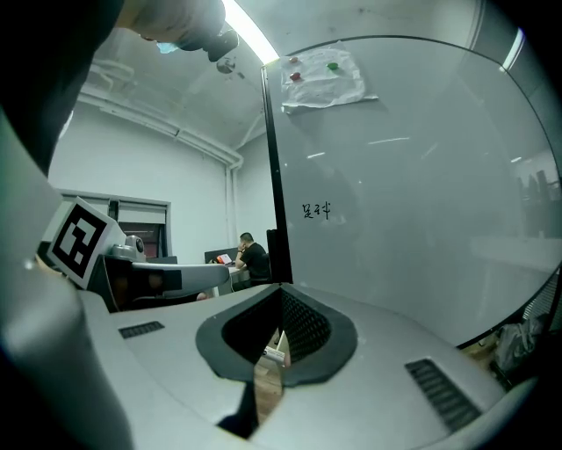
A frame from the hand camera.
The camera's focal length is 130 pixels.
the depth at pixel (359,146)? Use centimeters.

19.6cm

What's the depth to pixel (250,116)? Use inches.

88.2in

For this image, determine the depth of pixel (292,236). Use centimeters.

24.2cm

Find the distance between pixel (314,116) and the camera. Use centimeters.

22.8cm

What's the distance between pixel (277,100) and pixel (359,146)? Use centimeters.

24.0cm

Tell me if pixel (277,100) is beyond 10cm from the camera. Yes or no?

yes

